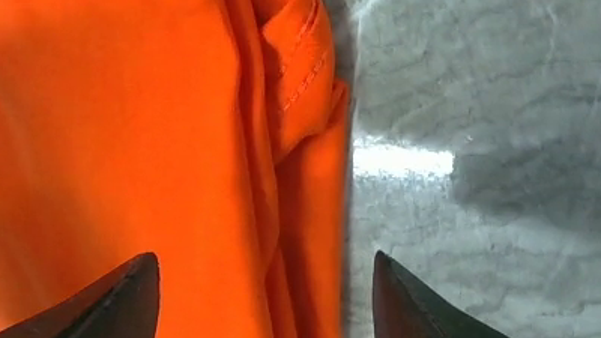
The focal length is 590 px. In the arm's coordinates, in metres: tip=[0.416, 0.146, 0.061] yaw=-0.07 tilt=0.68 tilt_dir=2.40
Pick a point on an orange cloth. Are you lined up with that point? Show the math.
Orange cloth: at (80, 92)
Going straight down, the gripper lands at: (337, 205)
Gap right in the picture ≈ -0.082 m
Gap up in the picture ≈ 0.028 m
Picture right, in the arm's axes = (cos(yaw), sin(yaw)) = (cos(-0.07), sin(-0.07)) = (0.998, -0.070)
Picture up, in the arm's axes = (-sin(yaw), cos(yaw)) = (0.070, 0.998)
Move = gap right · picture right + gap up · picture up = -0.082 · (0.998, -0.070) + 0.028 · (0.070, 0.998) = (-0.080, 0.034) m
Target = tip + move = (0.416, 0.146) + (-0.080, 0.034) = (0.336, 0.180) m
Length of the move = √((-0.080)² + 0.034²) = 0.087 m
Lined up (within 0.02 m)? 0.087 ≥ 0.02, so no
